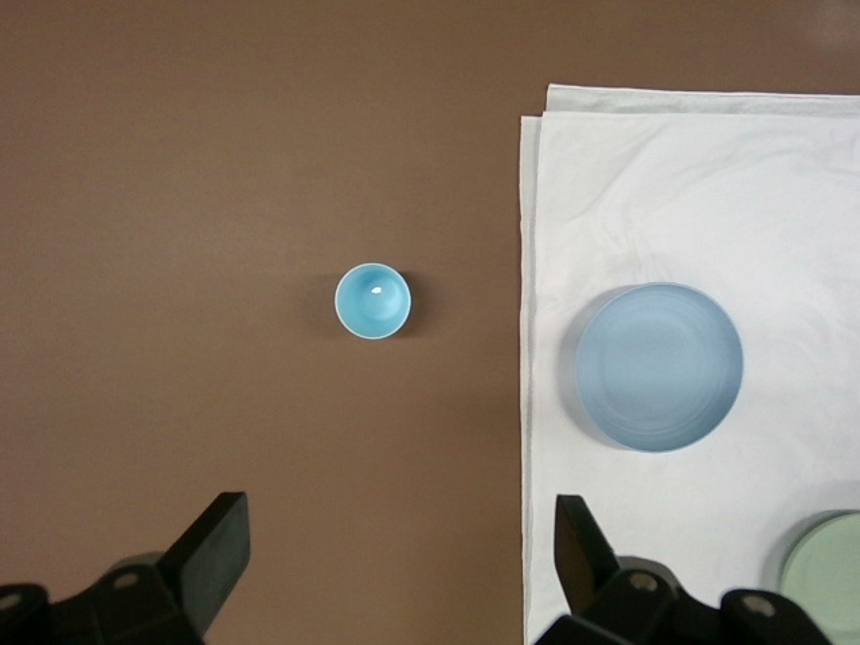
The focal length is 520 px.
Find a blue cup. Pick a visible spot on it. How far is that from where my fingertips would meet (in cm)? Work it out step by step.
Where the fingertips would meet: pixel (401, 525), depth ≈ 16.4 cm
Blue cup: pixel (371, 300), depth ≈ 59.1 cm
Forward = object depth − fingertip depth = 59.1 − 16.4 = 42.7 cm
Right of the fingertips ≈ -6.1 cm
Down from the fingertips ≈ -9.4 cm
Total distance = √(forward² + right² + down²) = √(42.7² + (-6.1)² + (-9.4)²) = 44.1 cm
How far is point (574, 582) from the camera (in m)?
0.13
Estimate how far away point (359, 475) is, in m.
0.62
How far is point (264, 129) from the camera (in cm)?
58.6
